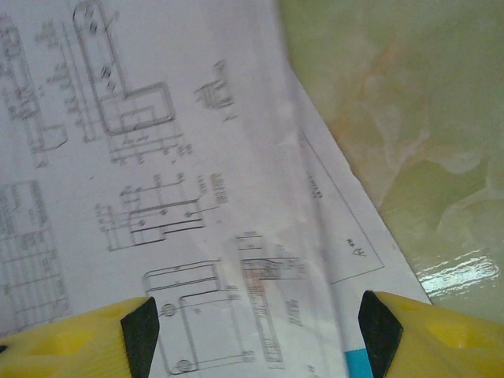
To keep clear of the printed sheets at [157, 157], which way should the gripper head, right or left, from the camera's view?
right
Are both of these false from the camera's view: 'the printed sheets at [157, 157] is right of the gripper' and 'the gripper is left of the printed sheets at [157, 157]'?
yes
